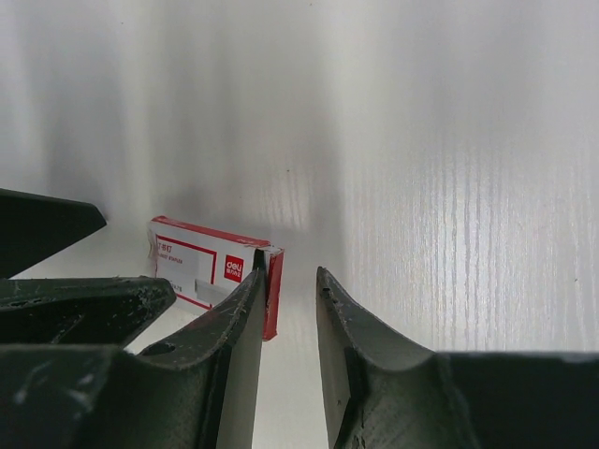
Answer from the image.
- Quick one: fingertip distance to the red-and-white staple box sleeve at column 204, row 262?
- 4.0 centimeters
